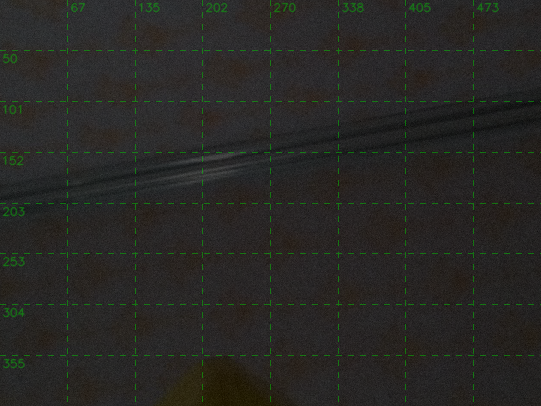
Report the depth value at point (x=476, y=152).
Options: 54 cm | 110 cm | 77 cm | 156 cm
77 cm
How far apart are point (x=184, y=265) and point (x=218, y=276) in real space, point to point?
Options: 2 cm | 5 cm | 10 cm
5 cm
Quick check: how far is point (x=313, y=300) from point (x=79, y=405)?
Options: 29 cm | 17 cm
29 cm
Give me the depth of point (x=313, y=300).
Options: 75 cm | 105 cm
75 cm
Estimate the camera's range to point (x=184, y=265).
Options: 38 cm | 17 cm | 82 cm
82 cm
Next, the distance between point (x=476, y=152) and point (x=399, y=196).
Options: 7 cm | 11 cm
11 cm
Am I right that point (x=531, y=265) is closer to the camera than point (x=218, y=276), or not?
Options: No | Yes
Yes
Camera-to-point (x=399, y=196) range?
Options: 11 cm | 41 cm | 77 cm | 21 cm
77 cm
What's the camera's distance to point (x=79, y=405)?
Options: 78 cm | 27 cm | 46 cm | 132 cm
78 cm
